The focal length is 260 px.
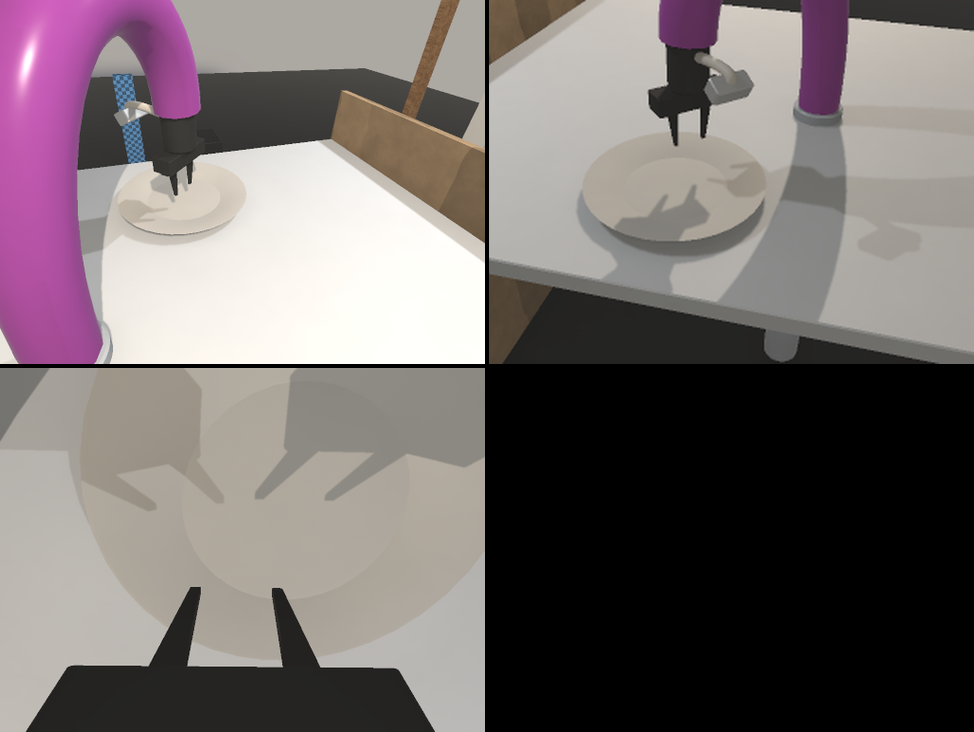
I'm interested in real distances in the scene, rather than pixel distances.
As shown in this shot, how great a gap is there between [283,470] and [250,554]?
64 mm

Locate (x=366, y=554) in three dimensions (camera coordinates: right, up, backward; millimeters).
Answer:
(92, -3, -196)

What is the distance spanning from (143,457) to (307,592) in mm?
152

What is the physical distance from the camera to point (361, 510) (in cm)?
17.9

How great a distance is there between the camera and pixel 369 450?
0.527 feet

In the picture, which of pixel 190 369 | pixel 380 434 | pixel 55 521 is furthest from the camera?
pixel 55 521

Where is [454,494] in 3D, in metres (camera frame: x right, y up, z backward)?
(0.134, 0.035, -0.167)

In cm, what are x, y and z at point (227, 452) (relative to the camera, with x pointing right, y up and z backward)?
(-0.9, 5.9, -16.0)

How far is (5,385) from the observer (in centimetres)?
14.5

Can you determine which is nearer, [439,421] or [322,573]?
[439,421]

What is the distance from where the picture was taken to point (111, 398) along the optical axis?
0.134 metres

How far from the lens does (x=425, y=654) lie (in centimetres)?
25.7

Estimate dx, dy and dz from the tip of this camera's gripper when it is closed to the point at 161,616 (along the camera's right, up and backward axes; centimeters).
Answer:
(-5.9, -2.9, -5.8)

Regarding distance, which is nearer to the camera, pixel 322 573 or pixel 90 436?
pixel 90 436

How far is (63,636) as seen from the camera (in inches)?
9.43

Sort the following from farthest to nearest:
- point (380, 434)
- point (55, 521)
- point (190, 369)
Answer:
point (55, 521), point (380, 434), point (190, 369)

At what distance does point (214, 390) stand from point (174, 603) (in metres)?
0.145

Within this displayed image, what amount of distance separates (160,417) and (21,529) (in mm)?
133

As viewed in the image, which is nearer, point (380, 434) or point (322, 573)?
point (380, 434)

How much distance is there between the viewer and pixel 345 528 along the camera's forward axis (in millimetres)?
186

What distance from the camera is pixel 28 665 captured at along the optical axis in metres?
0.258

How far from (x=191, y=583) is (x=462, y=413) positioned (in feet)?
0.641

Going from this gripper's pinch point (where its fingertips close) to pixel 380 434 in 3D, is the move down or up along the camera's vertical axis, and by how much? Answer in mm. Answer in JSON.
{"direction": "up", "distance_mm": 90}

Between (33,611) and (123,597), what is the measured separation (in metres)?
0.080

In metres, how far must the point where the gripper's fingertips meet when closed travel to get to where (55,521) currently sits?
0.140

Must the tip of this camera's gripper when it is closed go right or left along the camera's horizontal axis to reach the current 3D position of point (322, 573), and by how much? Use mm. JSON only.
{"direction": "right", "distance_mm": 65}

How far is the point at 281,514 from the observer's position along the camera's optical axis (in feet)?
0.591
